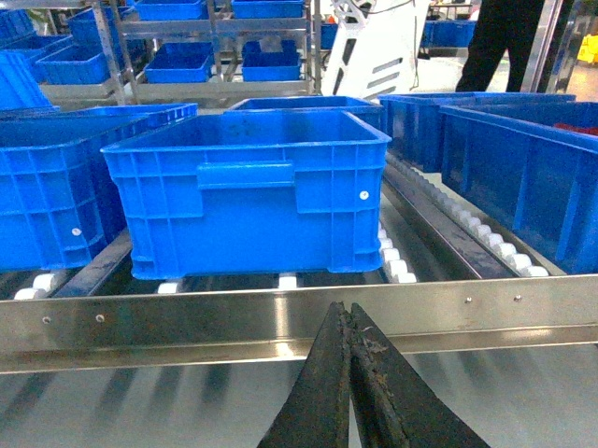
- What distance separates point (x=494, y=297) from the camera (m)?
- approximately 0.433 m
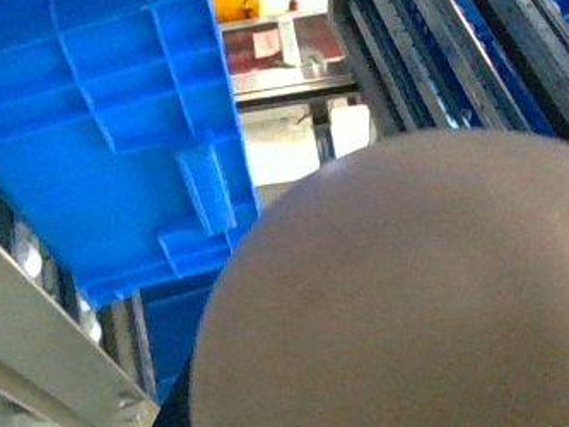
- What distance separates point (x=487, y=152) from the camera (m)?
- approximately 0.076 m
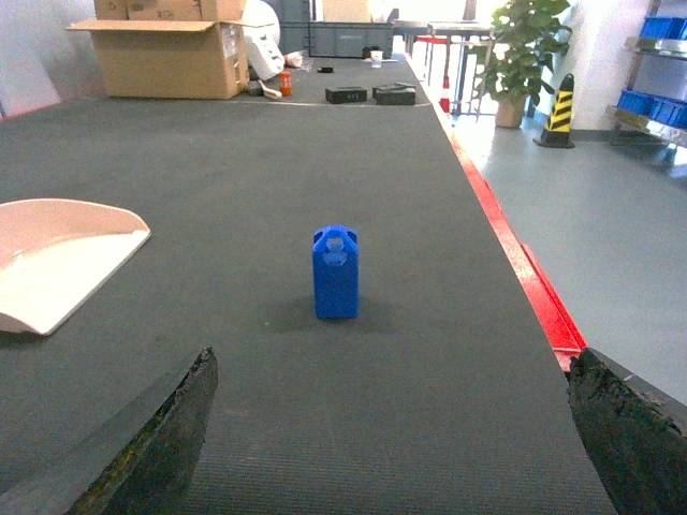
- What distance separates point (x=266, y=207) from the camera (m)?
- approximately 0.715 m
